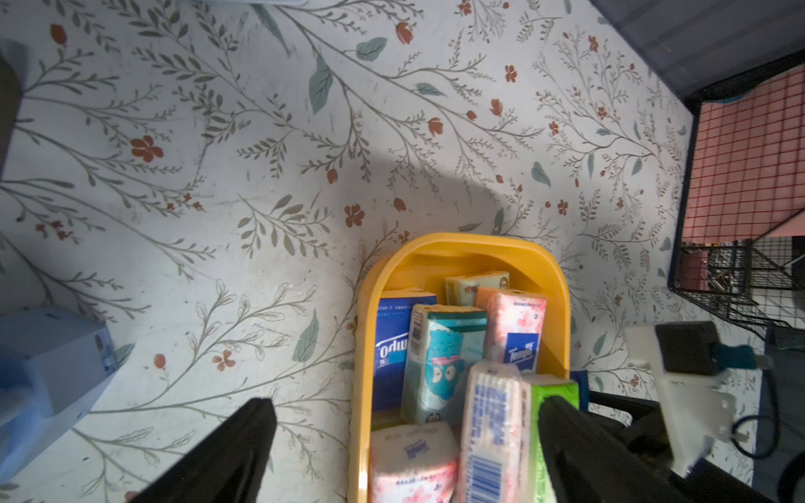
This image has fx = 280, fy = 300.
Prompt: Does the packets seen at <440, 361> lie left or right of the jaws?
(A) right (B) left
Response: (A)

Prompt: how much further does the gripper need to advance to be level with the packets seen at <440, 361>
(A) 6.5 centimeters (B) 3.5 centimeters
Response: (A)

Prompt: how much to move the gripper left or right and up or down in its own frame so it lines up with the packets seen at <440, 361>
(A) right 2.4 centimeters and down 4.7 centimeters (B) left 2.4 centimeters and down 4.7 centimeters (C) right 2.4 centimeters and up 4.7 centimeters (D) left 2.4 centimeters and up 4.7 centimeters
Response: (A)

